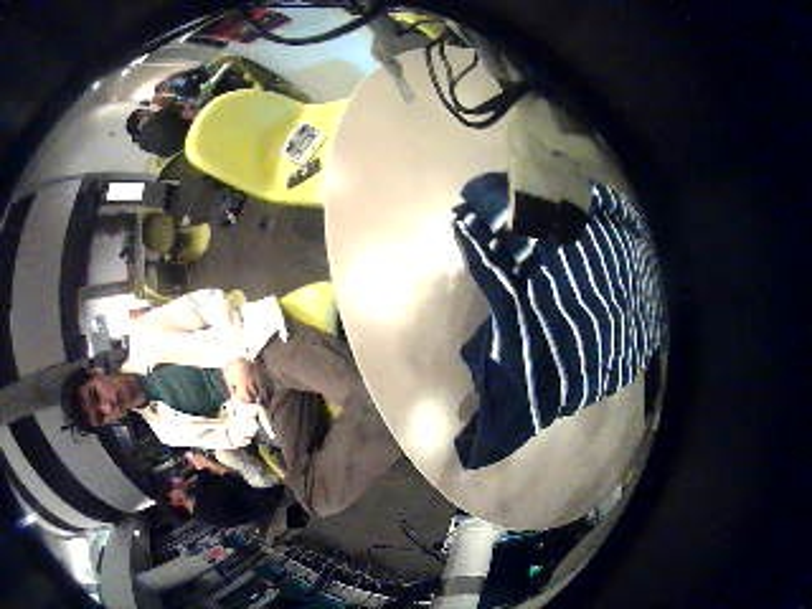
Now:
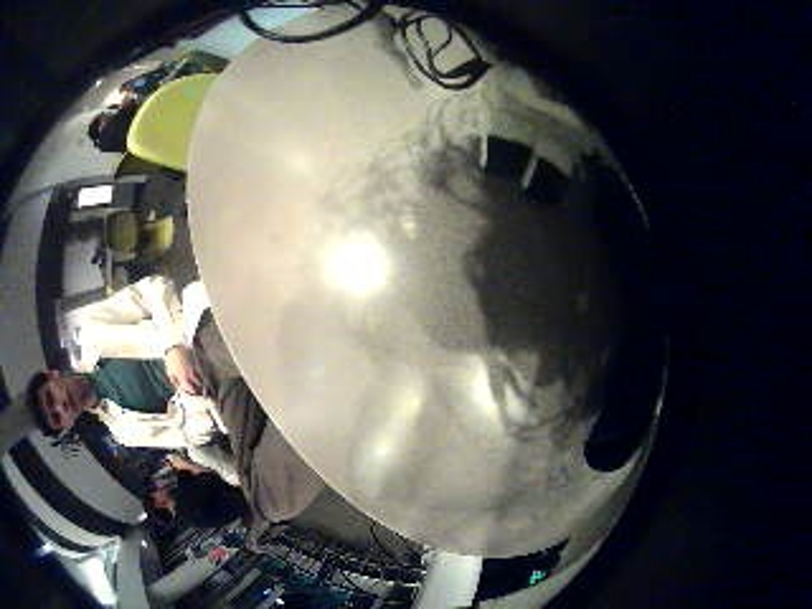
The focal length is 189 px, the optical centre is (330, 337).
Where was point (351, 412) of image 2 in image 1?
[444, 419]
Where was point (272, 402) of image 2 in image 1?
[393, 415]
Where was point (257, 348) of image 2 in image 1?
[393, 385]
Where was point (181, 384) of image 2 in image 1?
[238, 392]
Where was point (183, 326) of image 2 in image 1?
[246, 339]
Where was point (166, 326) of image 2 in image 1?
[227, 337]
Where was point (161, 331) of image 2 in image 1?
[221, 342]
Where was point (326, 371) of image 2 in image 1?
[436, 400]
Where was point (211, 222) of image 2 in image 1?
[367, 303]
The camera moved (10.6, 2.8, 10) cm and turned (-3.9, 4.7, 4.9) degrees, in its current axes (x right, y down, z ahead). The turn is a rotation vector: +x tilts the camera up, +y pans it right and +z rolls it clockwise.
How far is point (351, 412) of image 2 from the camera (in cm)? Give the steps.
Same point in image 1: (444, 419)
Lens distortion: too large to triangulate
Depth ≈ 9.7 cm
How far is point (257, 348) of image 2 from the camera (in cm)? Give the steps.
Same point in image 1: (393, 385)
Lens distortion: small
With the camera's turn undone = (393, 385) rotated by (3.9, -4.7, -4.9) degrees = (379, 366)
Parallax in x = 379 − 257 = 122 px
Pixels from centre = 379 − 330 = 49 px
Depth = (focal length × move right − pixels from centre × move ahead) ÷ parallax = (189 × 10.6 − 49 × 10) ÷ 122 = (2003.4 − 490) ÷ 122 = 1513.4 ÷ 122 = 12.4 cm
